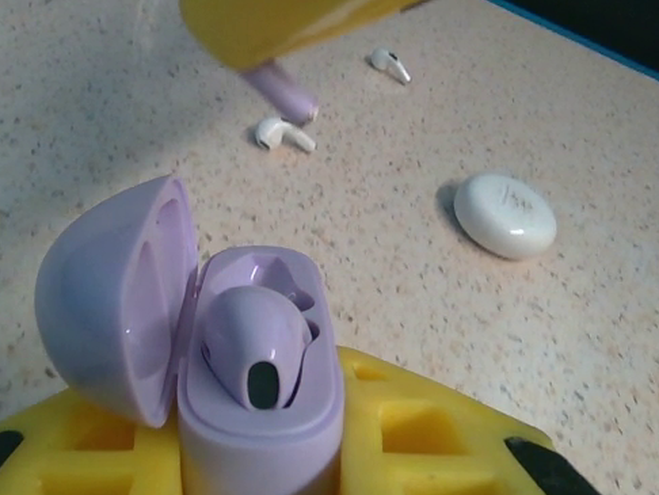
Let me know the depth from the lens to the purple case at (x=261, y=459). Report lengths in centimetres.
The camera is 5.5 centimetres from the purple case at (x=261, y=459).

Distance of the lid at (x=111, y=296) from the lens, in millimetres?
Looks like 56 millimetres.

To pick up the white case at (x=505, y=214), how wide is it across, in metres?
About 0.050 metres.

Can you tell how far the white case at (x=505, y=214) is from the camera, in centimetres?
That's 24.7 centimetres.

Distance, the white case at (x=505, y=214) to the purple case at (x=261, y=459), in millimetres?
225 millimetres or so.

